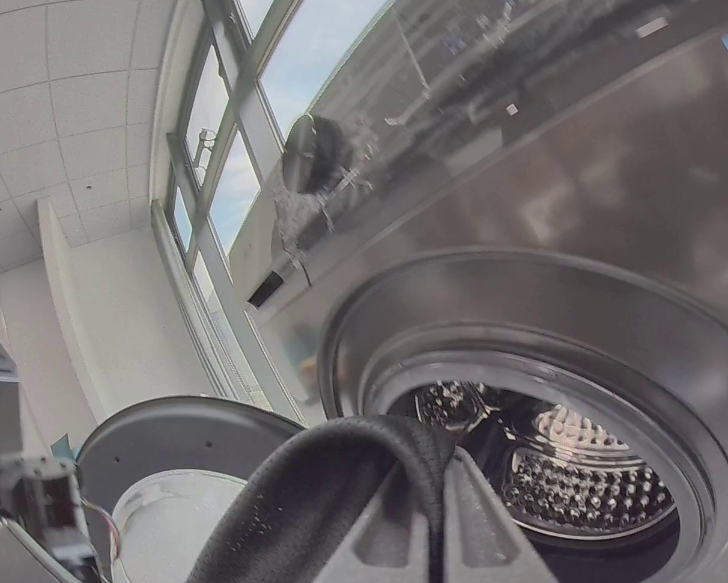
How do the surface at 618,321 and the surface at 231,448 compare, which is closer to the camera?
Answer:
surface at 618,321
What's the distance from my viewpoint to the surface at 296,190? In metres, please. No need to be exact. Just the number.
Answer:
0.22
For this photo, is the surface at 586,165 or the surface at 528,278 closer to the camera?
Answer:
surface at 586,165
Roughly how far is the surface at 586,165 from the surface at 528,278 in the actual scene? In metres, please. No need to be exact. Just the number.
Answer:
0.06
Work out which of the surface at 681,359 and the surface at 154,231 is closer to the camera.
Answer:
surface at 681,359
